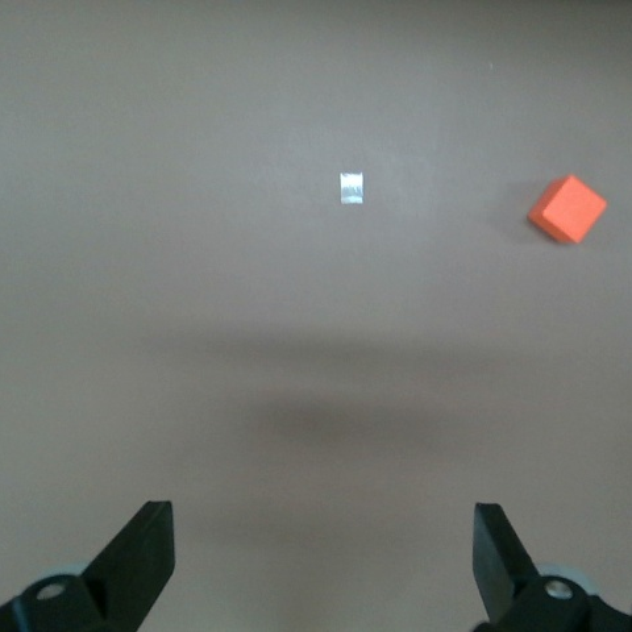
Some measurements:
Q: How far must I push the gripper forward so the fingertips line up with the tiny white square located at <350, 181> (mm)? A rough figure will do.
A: 410 mm
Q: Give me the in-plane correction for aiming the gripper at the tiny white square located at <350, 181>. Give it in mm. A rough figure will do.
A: right by 3 mm, up by 181 mm
